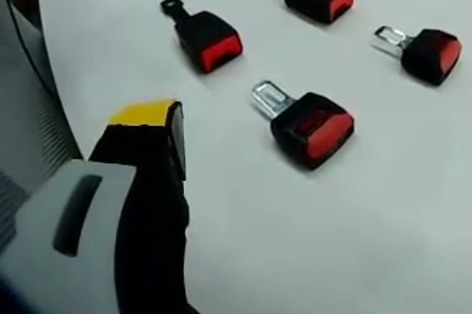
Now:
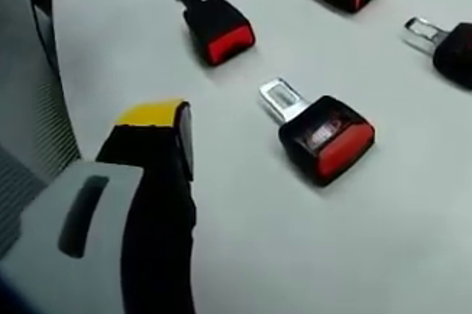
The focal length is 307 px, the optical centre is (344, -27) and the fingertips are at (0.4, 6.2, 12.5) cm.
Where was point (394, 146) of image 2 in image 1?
[371, 135]
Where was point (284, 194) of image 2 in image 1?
[275, 180]
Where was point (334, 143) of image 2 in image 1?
[320, 130]
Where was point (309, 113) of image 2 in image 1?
[296, 107]
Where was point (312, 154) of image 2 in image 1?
[301, 140]
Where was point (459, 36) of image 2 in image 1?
[423, 41]
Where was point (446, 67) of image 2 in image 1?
[413, 67]
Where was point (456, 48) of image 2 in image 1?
[421, 51]
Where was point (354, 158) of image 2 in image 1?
[337, 144]
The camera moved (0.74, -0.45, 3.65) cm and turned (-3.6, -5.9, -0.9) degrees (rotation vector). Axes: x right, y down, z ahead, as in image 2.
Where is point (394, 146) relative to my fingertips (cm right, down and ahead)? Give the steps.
Same point in image 1: (371, 135)
Lens distortion: too large to triangulate
Depth by eye: about 18.3 cm
Right of the camera: about 3.4 cm
Down from the camera: about 11.8 cm
From the fingertips = (right, down, depth) - fingertips = (3.4, 11.8, 18.3) - (0.4, 6.2, 12.5) = (3.0, 5.6, 5.8) cm
Would the fingertips close on that exact spot? no
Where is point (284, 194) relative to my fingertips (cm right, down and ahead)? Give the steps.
Same point in image 1: (275, 180)
Lens distortion: too large to triangulate
Depth by eye: about 15.2 cm
Right of the camera: about -3.8 cm
Down from the camera: about 13.8 cm
From the fingertips = (right, down, depth) - fingertips = (-3.8, 13.8, 15.2) - (0.4, 6.2, 12.5) = (-4.2, 7.6, 2.7) cm
Would the fingertips close on that exact spot? no
